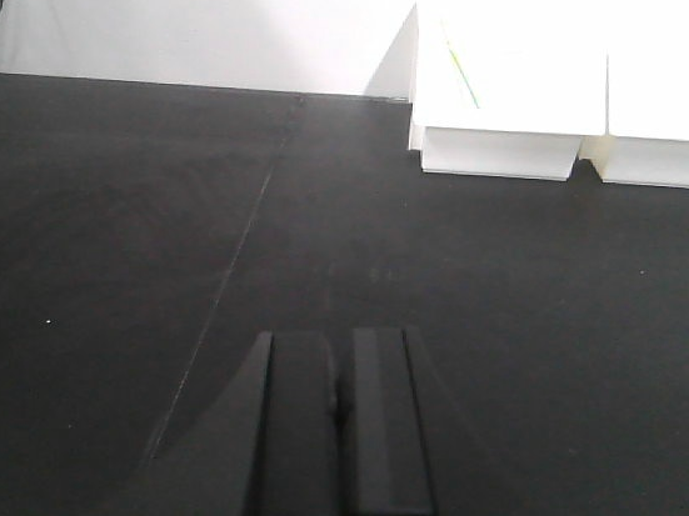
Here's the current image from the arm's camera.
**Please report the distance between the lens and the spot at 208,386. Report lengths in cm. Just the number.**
33.4

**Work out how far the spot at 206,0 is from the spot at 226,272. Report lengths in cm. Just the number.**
41.3

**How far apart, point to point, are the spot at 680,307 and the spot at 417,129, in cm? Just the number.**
26.8

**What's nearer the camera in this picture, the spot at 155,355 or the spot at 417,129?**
spot at 155,355

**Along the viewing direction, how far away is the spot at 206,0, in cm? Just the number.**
68.9

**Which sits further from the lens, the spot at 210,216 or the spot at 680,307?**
spot at 210,216

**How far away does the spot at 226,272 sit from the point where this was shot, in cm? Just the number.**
42.0

